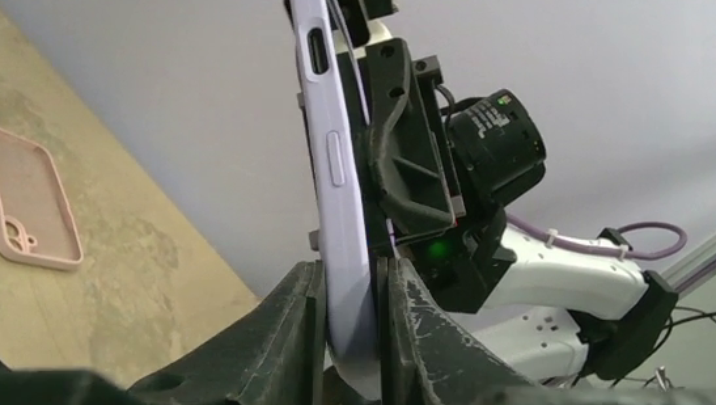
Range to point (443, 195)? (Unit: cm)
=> about 26.7 centimetres
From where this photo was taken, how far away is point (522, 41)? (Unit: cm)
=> about 71.8 centimetres
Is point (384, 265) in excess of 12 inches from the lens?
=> no
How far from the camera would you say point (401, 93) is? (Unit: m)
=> about 0.269 metres
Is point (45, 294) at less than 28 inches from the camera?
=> yes
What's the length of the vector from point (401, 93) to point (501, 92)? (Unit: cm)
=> about 12.1 centimetres
